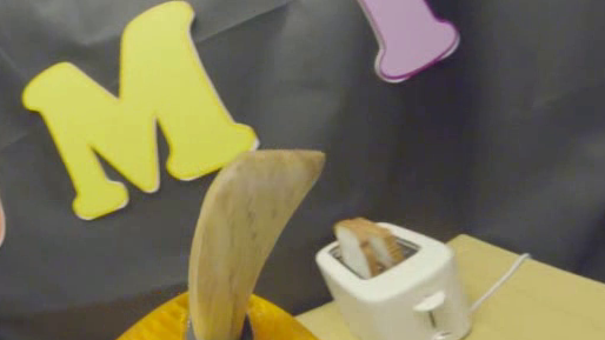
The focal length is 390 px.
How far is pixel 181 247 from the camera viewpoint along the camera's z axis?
0.602 meters

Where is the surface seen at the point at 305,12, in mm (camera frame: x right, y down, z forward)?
(14, -264, 537)

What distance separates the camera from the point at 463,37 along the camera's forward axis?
1.787 feet

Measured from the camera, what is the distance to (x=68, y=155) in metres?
0.573

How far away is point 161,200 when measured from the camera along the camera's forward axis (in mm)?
590

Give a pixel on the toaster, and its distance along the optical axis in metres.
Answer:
(400, 286), 0.401 metres

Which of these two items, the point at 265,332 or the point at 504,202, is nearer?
the point at 265,332

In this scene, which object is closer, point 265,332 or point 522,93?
point 265,332

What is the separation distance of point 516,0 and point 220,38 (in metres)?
0.500

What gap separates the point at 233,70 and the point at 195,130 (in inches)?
4.67

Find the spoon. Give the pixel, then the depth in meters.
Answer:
(241, 238), 0.098 meters

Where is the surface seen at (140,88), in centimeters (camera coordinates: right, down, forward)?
(-25.0, -14.6, 55.8)

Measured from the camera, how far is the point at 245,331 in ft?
0.346

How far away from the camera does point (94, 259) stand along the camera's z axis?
1.967 feet

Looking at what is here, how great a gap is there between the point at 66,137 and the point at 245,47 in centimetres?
35.0

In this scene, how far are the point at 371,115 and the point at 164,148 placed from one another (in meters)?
0.323

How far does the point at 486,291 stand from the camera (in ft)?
1.703

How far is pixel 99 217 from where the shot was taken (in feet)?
1.941
